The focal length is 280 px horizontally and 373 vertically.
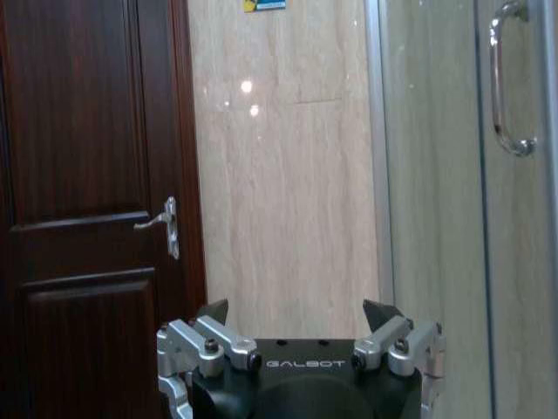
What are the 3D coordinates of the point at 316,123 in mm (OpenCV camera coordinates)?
(97, -197, 834)

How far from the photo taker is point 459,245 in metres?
0.52

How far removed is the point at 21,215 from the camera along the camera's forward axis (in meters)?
0.90

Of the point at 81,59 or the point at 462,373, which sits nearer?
the point at 462,373

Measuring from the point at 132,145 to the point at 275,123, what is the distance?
1.547 ft

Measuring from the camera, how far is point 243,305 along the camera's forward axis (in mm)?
830

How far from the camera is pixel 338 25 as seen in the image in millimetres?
834

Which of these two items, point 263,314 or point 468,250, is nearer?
point 468,250

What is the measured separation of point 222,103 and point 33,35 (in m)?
0.65

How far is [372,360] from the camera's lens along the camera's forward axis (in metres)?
0.13

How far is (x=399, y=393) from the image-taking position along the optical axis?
0.404 ft

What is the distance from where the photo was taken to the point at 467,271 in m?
0.50

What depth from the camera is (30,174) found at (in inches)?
35.26

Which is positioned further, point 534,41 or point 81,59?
point 81,59

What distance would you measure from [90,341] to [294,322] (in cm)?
66.8

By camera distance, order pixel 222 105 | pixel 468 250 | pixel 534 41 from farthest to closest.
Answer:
pixel 222 105, pixel 468 250, pixel 534 41

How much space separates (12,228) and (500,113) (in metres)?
1.28

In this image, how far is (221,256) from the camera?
82.5 cm

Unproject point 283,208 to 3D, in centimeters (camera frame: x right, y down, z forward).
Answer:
(0.3, -1.0, 83.2)

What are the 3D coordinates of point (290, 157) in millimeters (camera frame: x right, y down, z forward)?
(23, -121, 832)

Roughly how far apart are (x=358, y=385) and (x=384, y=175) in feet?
2.48

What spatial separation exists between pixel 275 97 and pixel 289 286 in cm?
41.8

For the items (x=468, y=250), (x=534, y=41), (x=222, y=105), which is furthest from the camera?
(x=222, y=105)
